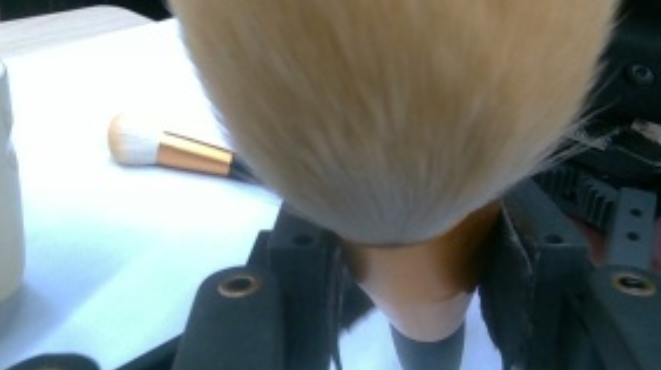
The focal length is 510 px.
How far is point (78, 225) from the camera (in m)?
0.27
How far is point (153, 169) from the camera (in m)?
0.33
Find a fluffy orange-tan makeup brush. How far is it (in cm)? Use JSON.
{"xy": [394, 12], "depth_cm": 4.9}
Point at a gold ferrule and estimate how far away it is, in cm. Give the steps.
Pixel: (188, 153)
Endpoints: (161, 148), (230, 162)
Span in pixels = √((230 − 161)² + (162 − 148)²) = 70 px
True span ≈ 4.3 cm
Distance from the camera = focal length × true span / span in pixels = 510 × 4.3 / 70 = 31.3 cm
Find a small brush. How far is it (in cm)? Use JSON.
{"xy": [146, 144], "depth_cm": 31.6}
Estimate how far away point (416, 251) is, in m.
0.08
